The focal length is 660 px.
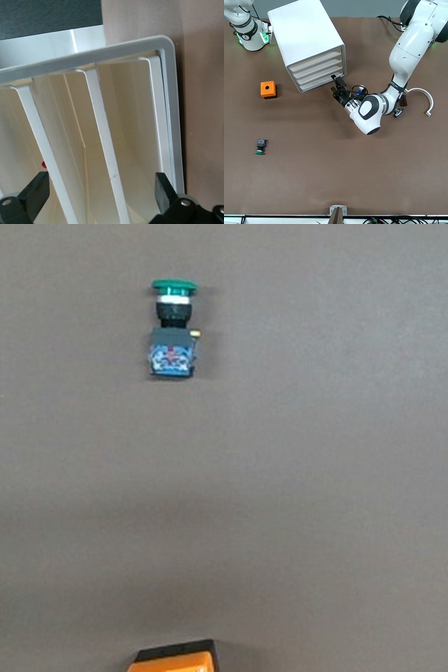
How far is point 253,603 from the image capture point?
59.4 centimetres

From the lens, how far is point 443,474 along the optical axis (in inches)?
22.45

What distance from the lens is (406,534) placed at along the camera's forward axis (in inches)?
22.71

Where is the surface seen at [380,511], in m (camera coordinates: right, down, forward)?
(0.141, 0.057, 0.577)

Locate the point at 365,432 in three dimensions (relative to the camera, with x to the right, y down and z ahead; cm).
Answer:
(12.5, -1.4, 57.3)

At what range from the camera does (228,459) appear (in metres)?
0.585

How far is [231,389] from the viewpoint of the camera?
22.86 inches

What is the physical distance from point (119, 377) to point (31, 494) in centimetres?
13.2

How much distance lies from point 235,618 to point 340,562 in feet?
0.358

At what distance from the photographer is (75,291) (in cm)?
58.5

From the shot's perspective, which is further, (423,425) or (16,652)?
(16,652)

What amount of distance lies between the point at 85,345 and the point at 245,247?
0.162 metres

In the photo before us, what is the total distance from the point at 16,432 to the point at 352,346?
0.305m

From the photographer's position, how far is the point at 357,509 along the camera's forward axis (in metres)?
0.579

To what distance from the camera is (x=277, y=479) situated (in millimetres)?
583

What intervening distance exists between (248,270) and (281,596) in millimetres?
289

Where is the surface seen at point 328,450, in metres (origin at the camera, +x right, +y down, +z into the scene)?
(0.093, 0.003, 0.577)

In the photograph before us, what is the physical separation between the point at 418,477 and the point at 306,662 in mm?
199

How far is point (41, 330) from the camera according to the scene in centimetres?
59.1
